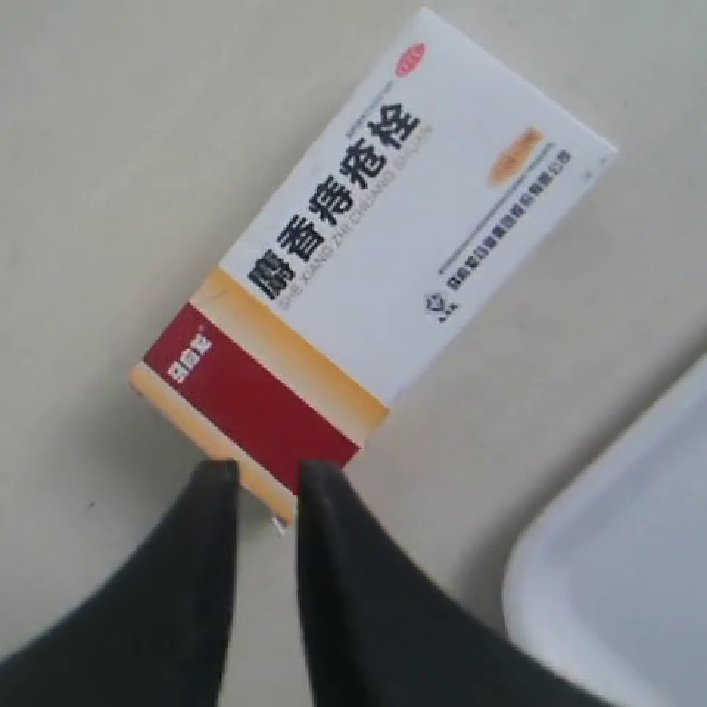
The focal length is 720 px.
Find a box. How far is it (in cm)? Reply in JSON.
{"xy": [367, 265], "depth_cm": 18.6}
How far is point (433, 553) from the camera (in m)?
0.216
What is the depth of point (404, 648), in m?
0.068
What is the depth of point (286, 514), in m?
0.192
